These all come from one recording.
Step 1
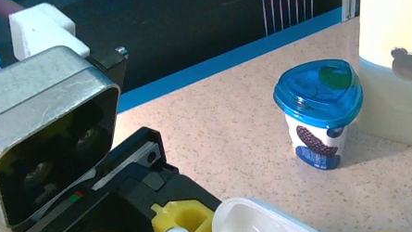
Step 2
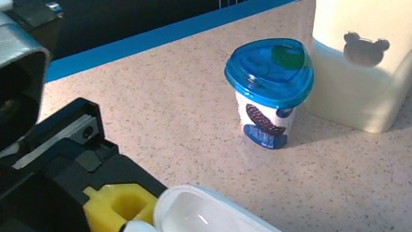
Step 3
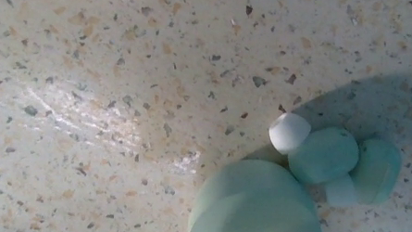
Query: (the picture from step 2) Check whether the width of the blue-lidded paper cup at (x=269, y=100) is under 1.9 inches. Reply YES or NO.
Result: NO
